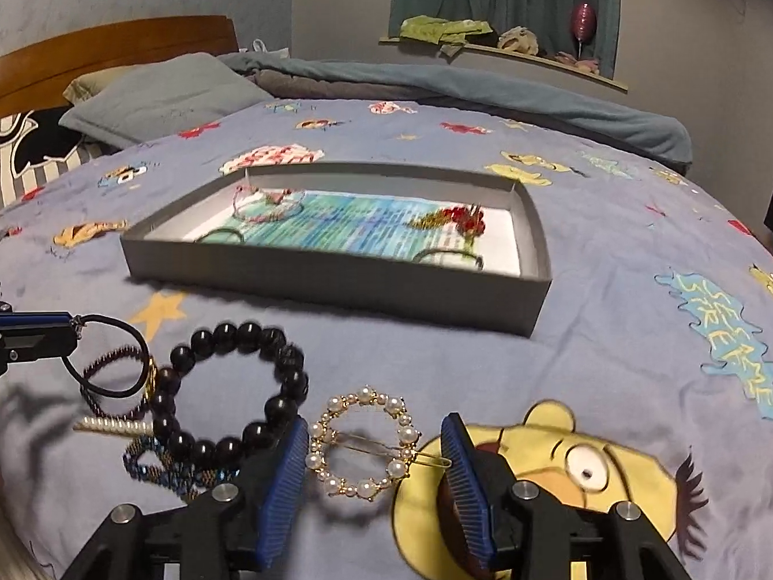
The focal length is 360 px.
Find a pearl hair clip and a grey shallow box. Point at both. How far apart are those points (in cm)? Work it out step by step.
Pearl hair clip: pixel (323, 437), depth: about 12.2 cm
Grey shallow box: pixel (457, 296), depth: about 16.7 cm
Difference across the image: about 8.0 cm
Depth difference = 16.7 - 12.2 = 4.5 cm
Straight-line distance = sqrt(difference across the image^2 + depth difference^2) = sqrt(8.0^2 + 4.5^2) = 9.2 cm
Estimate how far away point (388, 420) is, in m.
0.14
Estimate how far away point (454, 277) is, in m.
0.16
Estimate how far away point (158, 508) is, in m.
0.12
